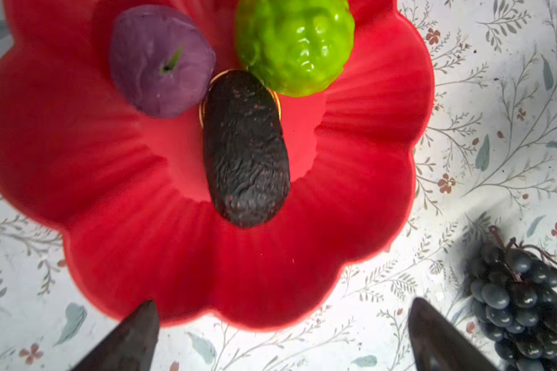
Question: Which side of the frame should the arm head for if it wants to touch the purple ball: left or right?
Answer: Left.

Question: Seen from the camera, does reaching the purple ball from its right put the hand between the bumpy lime-green fruit at (294, 18) and the purple ball?
Answer: Yes.

Question: To look directly at the petalled red plastic bowl at (99, 170), should a person facing the camera head-on turn left or right?
Answer: Right.

